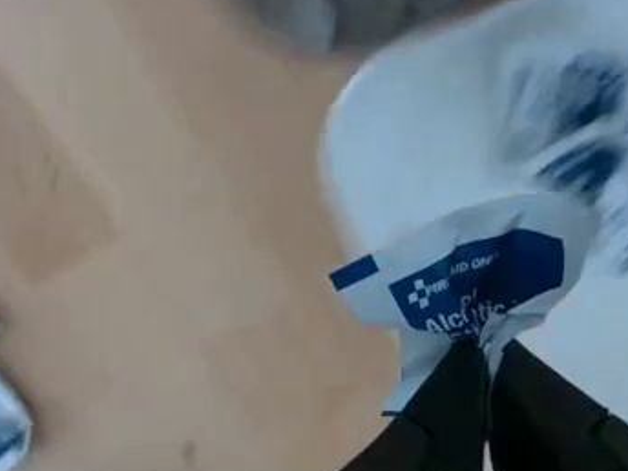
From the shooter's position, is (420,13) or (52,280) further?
(52,280)

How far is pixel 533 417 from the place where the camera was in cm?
6.9

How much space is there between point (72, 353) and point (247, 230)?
0.10m

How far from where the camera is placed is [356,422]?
24.5cm

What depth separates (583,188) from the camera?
0.19 meters

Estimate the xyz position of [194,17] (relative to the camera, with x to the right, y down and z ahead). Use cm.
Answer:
(-3.8, -7.1, 20.6)

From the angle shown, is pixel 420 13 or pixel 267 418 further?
pixel 267 418

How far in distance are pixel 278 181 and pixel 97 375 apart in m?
0.12

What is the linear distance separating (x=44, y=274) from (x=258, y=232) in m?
0.09

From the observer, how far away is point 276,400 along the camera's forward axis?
24.9 cm

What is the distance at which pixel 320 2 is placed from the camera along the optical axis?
19.2 cm

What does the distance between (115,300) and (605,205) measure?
189 millimetres

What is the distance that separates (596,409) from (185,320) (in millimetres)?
197

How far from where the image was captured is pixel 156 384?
10.22 inches

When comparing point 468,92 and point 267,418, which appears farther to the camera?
point 267,418

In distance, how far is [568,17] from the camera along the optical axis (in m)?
0.17

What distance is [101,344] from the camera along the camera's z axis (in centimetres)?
25.9

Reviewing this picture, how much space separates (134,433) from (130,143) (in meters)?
0.13

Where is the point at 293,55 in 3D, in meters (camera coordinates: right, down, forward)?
(-0.006, -0.059, 0.202)

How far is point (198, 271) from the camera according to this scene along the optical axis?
237 mm

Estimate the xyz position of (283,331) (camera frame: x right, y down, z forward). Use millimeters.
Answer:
(-11, 38, 237)
